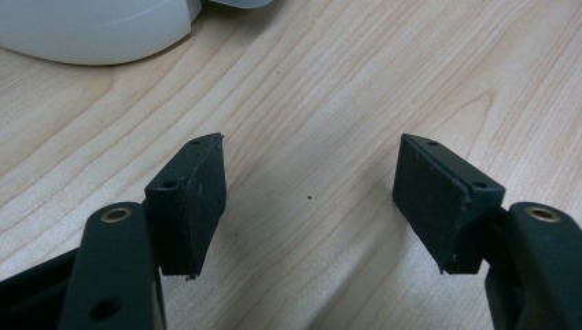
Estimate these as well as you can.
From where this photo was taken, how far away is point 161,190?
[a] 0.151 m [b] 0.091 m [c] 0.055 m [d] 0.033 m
c
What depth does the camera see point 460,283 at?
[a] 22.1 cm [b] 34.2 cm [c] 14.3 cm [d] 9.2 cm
d
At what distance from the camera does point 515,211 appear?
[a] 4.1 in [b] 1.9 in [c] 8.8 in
b
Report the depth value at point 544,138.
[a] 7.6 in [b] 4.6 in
b
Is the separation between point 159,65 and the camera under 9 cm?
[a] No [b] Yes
a
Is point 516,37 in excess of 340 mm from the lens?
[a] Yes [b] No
b
